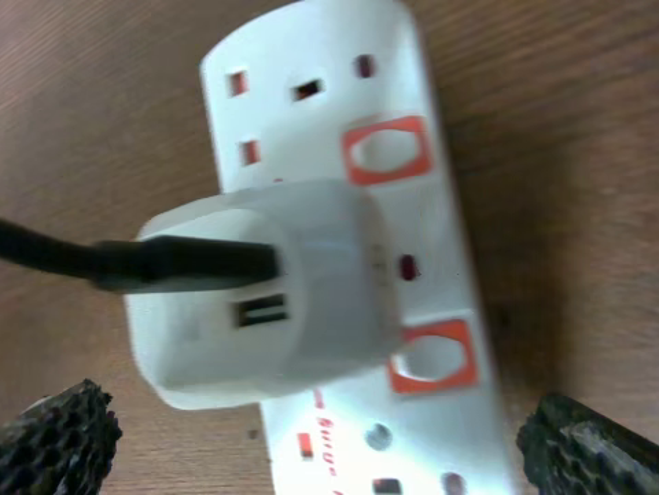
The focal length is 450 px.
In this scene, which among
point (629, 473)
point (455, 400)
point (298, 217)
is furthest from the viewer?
point (455, 400)

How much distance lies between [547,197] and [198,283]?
0.105 metres

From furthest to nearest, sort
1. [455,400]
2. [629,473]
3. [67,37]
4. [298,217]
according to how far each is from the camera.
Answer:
[67,37], [455,400], [298,217], [629,473]

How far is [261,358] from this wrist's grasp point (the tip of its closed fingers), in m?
0.017

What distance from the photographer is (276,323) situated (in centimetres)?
9.6

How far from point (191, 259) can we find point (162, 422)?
0.482 ft

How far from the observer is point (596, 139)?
0.128 meters

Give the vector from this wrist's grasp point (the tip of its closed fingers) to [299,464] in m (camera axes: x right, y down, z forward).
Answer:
(-0.007, 0.031, 0.039)

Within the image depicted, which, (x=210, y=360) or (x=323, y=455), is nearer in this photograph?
(x=210, y=360)

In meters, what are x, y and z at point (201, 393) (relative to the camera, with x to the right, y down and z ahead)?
(-0.031, 0.035, 0.106)

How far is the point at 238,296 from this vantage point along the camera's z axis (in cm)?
10.1

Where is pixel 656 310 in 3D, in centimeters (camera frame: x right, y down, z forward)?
(8.9, 1.7, 12.2)

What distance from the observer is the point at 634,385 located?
123mm

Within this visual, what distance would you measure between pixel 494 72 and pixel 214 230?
0.099m

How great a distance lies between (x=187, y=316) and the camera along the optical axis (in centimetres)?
10.6

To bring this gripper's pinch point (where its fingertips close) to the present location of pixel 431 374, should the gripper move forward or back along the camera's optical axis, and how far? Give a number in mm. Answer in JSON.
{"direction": "forward", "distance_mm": 25}

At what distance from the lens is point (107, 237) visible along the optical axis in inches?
8.21

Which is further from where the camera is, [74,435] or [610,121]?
[610,121]

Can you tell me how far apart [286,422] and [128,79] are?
0.557 feet

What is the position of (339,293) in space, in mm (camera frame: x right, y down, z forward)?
(2, 10, 94)

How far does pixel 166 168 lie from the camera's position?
194mm

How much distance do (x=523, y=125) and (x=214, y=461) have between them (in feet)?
0.554

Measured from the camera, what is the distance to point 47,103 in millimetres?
229

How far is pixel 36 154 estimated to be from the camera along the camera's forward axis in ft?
0.761

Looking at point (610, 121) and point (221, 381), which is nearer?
point (221, 381)

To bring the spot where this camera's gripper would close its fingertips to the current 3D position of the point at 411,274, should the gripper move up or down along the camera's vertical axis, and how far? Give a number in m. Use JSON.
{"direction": "up", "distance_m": 0.027}

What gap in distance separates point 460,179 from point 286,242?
2.86 inches
